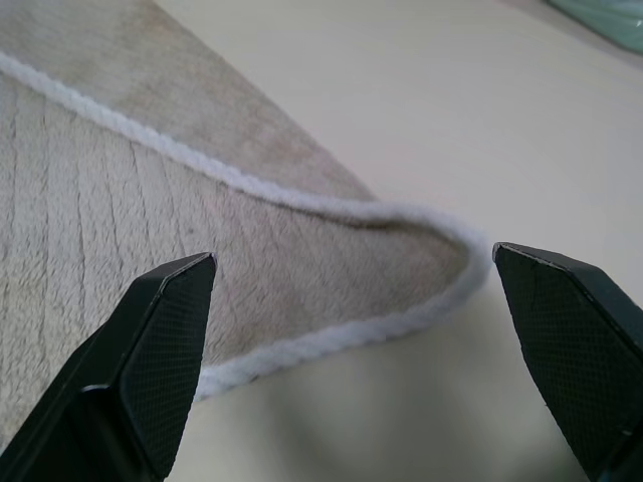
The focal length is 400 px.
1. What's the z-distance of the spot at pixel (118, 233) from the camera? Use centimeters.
15.8 cm
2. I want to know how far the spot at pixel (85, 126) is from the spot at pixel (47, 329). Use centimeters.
10.7 cm
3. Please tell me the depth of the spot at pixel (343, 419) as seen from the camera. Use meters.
0.128 m
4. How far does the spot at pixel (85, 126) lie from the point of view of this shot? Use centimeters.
19.2 cm
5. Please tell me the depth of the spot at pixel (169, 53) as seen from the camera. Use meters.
0.241 m
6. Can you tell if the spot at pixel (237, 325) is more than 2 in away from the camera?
yes
